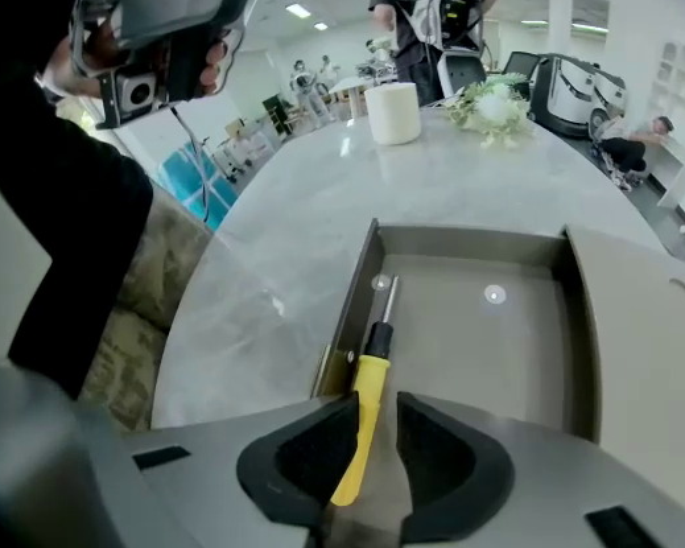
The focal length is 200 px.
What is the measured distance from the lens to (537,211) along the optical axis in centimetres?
15.8

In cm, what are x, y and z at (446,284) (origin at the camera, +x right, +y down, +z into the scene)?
(8.1, 0.7, 14.3)

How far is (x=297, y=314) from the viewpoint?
0.183 m

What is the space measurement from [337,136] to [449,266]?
42.8 cm

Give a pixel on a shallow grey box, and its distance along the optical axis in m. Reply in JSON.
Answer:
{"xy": [479, 341], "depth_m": 0.111}

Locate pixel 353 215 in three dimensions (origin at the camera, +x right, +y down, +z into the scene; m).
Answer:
(0.012, -0.069, 0.235)

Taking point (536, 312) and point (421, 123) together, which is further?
point (421, 123)

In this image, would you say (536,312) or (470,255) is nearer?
(536,312)

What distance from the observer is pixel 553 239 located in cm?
9.8

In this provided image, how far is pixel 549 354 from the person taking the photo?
85 millimetres

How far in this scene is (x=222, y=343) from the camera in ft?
0.644

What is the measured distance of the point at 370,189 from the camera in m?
0.257

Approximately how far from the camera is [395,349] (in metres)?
0.130

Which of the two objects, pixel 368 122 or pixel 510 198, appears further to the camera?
pixel 368 122

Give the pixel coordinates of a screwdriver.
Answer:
[363,406]

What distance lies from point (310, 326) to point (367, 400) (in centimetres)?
8.2

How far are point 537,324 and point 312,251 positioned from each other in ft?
0.723

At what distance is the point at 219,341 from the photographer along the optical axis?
0.200m

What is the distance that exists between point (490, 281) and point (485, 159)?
228mm
